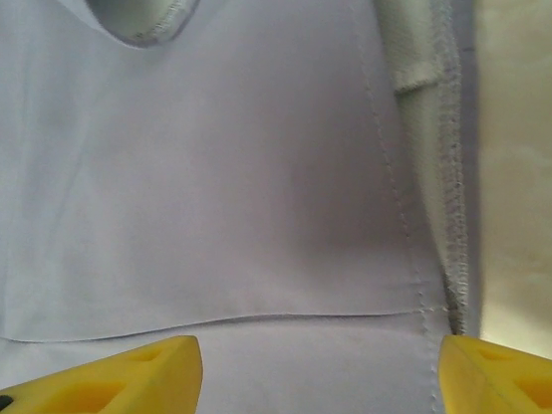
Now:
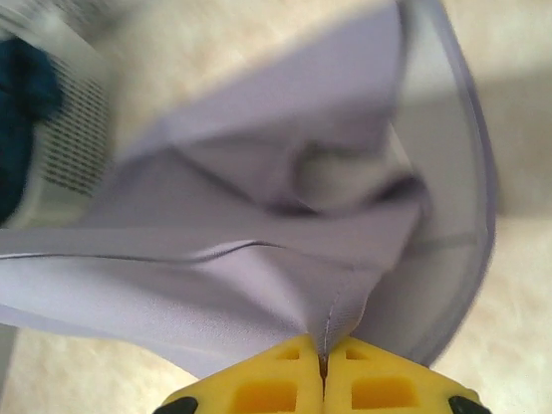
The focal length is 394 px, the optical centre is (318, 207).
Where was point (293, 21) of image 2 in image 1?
out of view
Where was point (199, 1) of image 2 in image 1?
out of view
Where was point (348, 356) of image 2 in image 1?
on the gripper
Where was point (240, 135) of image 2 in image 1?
out of view
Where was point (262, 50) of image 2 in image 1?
out of view
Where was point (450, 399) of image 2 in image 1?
on the gripper
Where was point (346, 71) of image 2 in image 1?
out of view
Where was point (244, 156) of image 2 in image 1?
out of view
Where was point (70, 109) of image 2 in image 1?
out of view
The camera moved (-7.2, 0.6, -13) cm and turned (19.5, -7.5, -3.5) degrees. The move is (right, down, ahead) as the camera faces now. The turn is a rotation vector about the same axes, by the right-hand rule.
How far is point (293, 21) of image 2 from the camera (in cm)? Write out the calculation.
Same point in image 1: out of view, so can't triangulate
Depth by eye ≈ 40.6 cm
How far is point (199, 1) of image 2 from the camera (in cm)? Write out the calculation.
Same point in image 1: out of view, so can't triangulate
Depth by eye ≈ 53.3 cm
